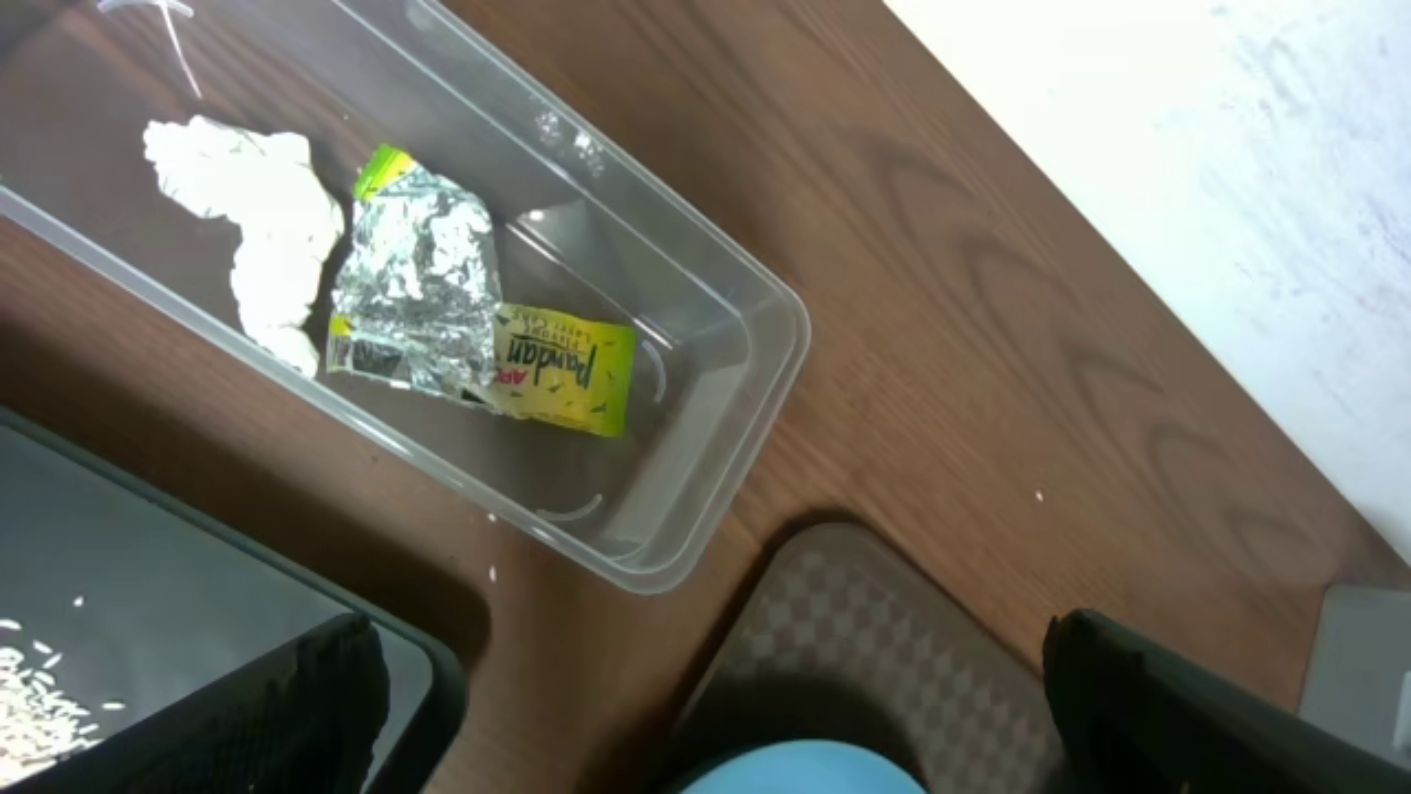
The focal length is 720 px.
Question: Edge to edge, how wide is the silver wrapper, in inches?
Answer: 2.4 inches

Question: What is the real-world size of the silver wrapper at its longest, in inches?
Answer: 3.5 inches

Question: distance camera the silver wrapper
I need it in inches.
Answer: 11.4 inches

